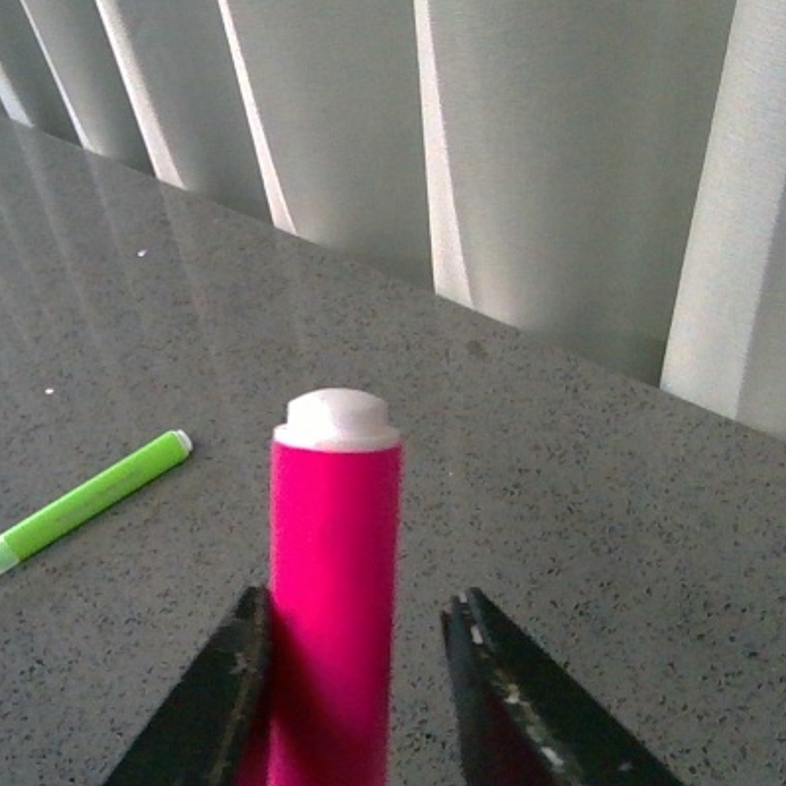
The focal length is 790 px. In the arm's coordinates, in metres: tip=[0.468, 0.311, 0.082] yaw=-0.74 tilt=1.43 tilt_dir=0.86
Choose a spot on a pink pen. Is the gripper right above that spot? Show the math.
Pink pen: pixel (339, 448)
Where the gripper would land: (341, 608)
Offset right in the image ≈ 0.004 m
Offset up in the image ≈ 0.000 m
Image right, in the arm's axes = (cos(yaw), sin(yaw)) = (cos(-0.74), sin(-0.74)) = (0.738, -0.674)
Image up, in the arm's axes = (-sin(yaw), cos(yaw)) = (0.674, 0.738)
Move = offset right × image right + offset up × image up = 0.004 × (0.738, -0.674) + 0.000 × (0.674, 0.738) = (0.003, -0.003) m
New position = tip + move = (0.468, 0.311) + (0.003, -0.003) = (0.471, 0.308) m
Distance to move = √(0.003² + (-0.003)²) = 0.004 m
Lined up (within 0.02 m)? 0.004 < 0.02, so yes
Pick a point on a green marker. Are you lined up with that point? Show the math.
Green marker: pixel (168, 452)
Where the gripper would land: (341, 608)
Offset right in the image ≈ -0.098 m
Offset up in the image ≈ 0.237 m
Image right, in the arm's axes = (cos(yaw), sin(yaw)) = (cos(-0.74), sin(-0.74)) = (0.738, -0.674)
Image up, in the arm's axes = (-sin(yaw), cos(yaw)) = (0.674, 0.738)
Move = offset right × image right + offset up × image up = -0.098 × (0.738, -0.674) + 0.237 × (0.674, 0.738) = (0.087, 0.241) m
New position = tip + move = (0.468, 0.311) + (0.087, 0.241) = (0.555, 0.552) m
Distance to move = √(0.087² + 0.241²) = 0.256 m
Lined up (within 0.02 m)? 0.256 ≥ 0.02, so no
